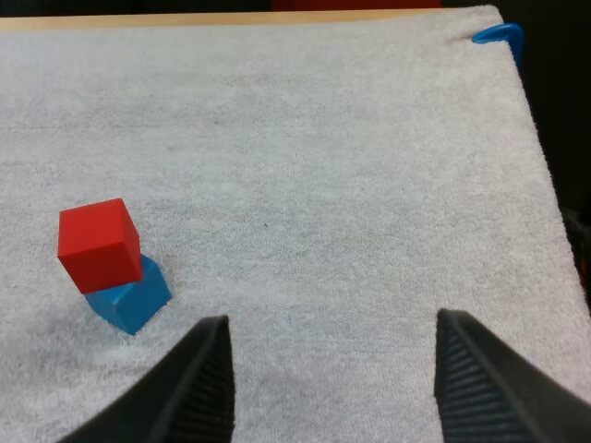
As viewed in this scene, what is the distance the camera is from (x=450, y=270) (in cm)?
39.8

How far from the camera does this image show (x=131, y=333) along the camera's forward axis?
1.204 ft

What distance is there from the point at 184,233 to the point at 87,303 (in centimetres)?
8.8

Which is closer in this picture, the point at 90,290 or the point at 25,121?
the point at 90,290

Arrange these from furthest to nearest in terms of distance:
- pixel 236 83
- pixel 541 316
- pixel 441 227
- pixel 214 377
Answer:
pixel 236 83 → pixel 441 227 → pixel 541 316 → pixel 214 377

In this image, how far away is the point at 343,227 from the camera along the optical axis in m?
0.433

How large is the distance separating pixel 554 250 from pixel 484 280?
0.061m

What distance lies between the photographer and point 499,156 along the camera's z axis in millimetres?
482

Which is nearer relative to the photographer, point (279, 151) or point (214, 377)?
point (214, 377)

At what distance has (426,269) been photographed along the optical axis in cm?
39.9

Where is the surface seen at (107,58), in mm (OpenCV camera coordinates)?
(-212, -188, 619)

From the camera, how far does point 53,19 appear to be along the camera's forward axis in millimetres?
688

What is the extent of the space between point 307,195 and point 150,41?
12.16 inches

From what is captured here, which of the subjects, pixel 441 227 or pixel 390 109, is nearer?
pixel 441 227

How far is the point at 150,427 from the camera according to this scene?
0.079 meters

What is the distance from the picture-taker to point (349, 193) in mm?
460

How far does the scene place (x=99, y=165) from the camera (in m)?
0.503

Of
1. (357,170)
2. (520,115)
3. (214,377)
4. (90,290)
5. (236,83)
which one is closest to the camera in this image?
(214,377)

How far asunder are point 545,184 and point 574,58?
62.4 centimetres

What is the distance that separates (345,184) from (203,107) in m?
0.178

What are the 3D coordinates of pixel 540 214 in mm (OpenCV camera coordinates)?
(182, -12, 432)

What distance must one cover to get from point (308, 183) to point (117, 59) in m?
0.292

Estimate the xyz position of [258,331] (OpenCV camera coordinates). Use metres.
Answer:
(-0.029, 0.067, 0.369)
